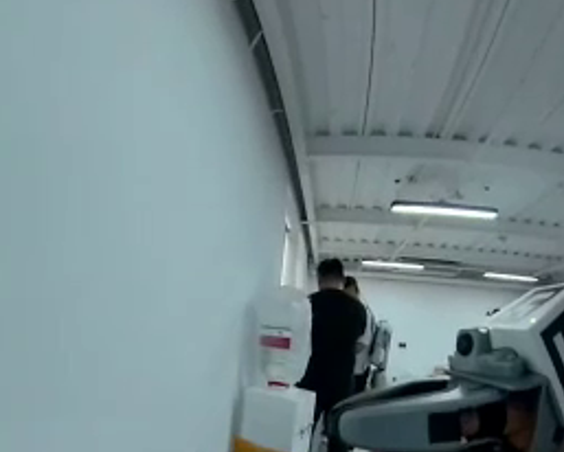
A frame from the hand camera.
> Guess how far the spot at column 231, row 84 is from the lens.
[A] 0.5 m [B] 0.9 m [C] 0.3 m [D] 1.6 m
D
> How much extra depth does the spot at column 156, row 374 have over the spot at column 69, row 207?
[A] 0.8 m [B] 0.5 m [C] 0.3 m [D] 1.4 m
C
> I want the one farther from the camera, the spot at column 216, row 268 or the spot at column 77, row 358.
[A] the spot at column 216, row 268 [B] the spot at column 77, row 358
A
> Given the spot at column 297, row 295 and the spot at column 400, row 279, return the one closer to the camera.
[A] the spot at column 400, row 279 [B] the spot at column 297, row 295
B
